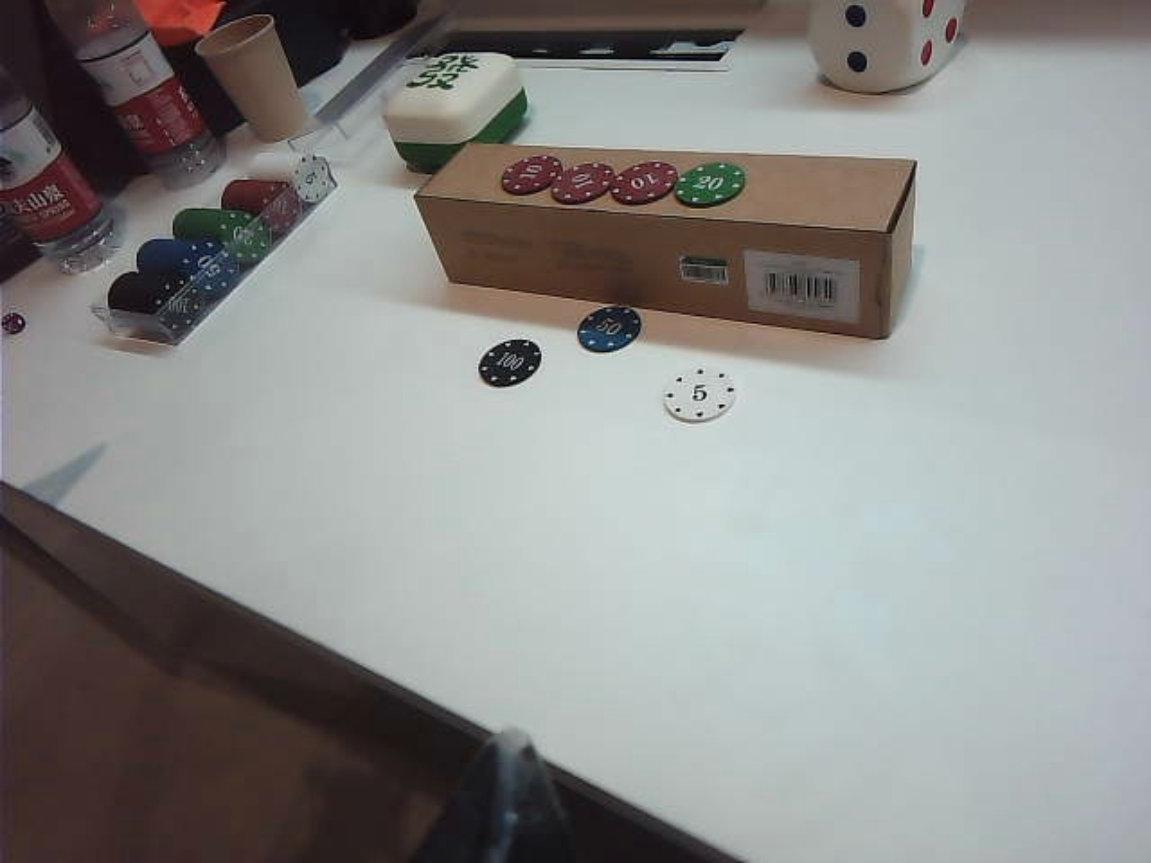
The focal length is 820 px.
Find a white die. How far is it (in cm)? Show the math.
Pixel: (873, 45)
Edge pixels: (811, 46), (954, 46)
Size in the image = 954 - 811 = 143 px
True size: about 9.9 cm
Depth = focal length * true size / size in the image = 820 * 9.9 / 143 = 56.8 cm
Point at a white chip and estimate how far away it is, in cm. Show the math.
Pixel: (702, 394)
Edge pixels: (664, 394), (734, 394)
Size in the image = 734 - 664 = 70 px
True size: about 3.7 cm
Depth = focal length * true size / size in the image = 820 * 3.7 / 70 = 43.3 cm
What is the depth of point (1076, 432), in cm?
36.7
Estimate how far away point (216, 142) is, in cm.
77.9
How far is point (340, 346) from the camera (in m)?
0.54
